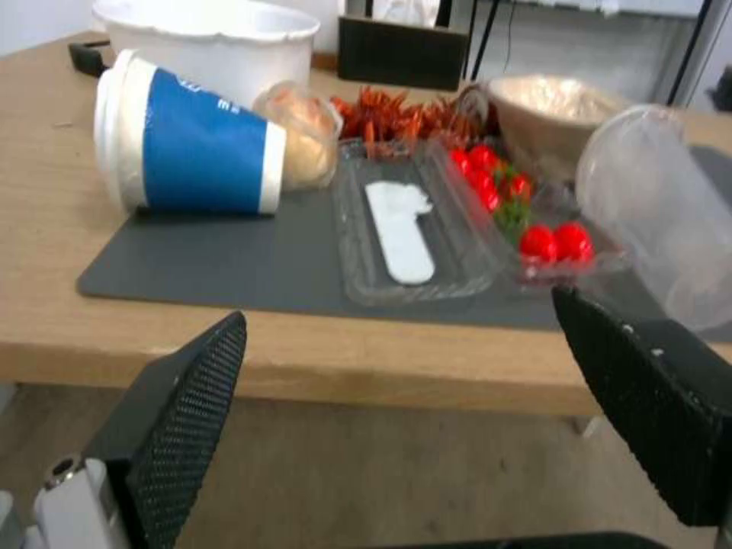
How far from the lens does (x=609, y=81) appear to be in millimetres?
2799

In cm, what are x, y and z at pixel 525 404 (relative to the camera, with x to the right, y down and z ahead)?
(9.0, 5.2, 20.9)

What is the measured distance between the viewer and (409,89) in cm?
65.2

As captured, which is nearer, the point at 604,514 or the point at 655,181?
the point at 655,181

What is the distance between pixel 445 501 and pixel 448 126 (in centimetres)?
75.9

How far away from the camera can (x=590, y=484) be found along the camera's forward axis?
1.013m

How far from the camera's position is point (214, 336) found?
0.096m

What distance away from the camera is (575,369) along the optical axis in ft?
0.702

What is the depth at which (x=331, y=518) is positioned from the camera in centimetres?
88.4

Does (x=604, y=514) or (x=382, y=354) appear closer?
(x=382, y=354)

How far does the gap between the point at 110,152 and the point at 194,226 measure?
2.46 inches

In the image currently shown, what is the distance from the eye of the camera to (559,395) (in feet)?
0.679

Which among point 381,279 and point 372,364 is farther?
point 381,279

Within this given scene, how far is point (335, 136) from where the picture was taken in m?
0.342

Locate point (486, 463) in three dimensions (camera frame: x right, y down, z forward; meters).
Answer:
(0.334, 0.378, 1.029)

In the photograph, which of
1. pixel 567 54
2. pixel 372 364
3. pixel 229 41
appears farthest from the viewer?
pixel 567 54

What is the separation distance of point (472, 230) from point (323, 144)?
143mm

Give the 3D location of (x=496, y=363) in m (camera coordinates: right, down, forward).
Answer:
(0.075, 0.035, 0.213)

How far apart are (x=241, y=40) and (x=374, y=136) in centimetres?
15.2

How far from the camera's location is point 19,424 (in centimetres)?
96.3

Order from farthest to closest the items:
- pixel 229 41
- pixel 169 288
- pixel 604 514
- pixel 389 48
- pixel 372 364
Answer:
pixel 604 514
pixel 389 48
pixel 229 41
pixel 169 288
pixel 372 364

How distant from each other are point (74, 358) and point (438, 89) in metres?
0.625

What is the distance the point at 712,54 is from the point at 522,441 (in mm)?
2956
